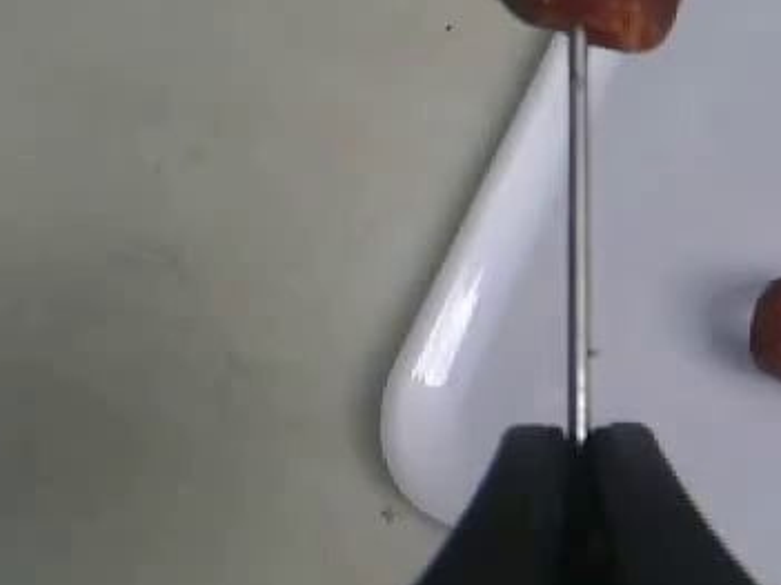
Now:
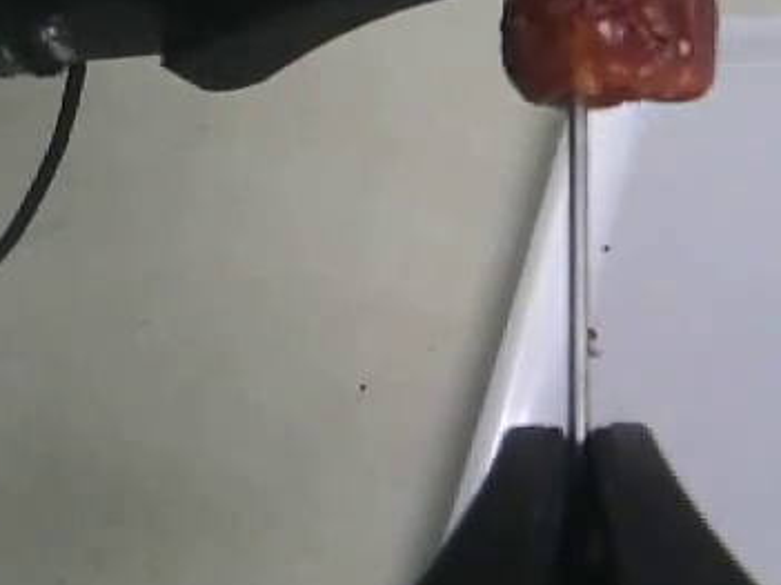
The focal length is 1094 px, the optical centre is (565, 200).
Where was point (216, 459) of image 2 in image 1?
[310, 75]
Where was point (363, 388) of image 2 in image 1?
[449, 22]
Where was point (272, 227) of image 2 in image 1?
out of view
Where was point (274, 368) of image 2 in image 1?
[371, 5]
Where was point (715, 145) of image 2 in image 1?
out of view
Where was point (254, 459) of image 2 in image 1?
[344, 76]
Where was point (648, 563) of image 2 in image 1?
on the gripper
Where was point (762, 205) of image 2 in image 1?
out of view
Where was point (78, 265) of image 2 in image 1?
out of view
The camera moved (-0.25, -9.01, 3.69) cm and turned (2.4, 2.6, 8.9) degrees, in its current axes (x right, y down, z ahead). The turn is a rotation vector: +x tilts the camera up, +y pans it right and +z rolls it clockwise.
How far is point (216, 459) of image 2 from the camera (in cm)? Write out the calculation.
Same point in image 1: (310, 75)
Lens distortion: small
With the camera's turn undone = (310, 75) rotated by (-2.4, -2.6, -8.9) degrees = (245, 165)
Disparity in y = 165 - 459 = -294 px
Pixels from centre = 165 - 200 = -35 px
Depth = (focal length × move down - pixels from centre × move ahead) / disparity = (1094 × (-9.01) - (-35) × 3.69) / (-294) = (-9856.94 - (-129.15)) / (-294) = -9727.79 / (-294) = 33.1 cm
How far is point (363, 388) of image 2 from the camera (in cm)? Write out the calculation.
Same point in image 1: (449, 22)
Lens distortion: small
With the camera's turn undone = (449, 22) rotated by (-2.4, -2.6, -8.9) degrees = (377, 91)
Disparity in y = 91 - 388 = -297 px
Pixels from centre = 91 - 200 = -109 px
Depth = (focal length × move down - pixels from centre × move ahead) / disparity = (1094 × (-9.01) - (-109) × 3.69) / (-297) = (-9856.94 - (-402.21)) / (-297) = -9454.73 / (-297) = 31.8 cm
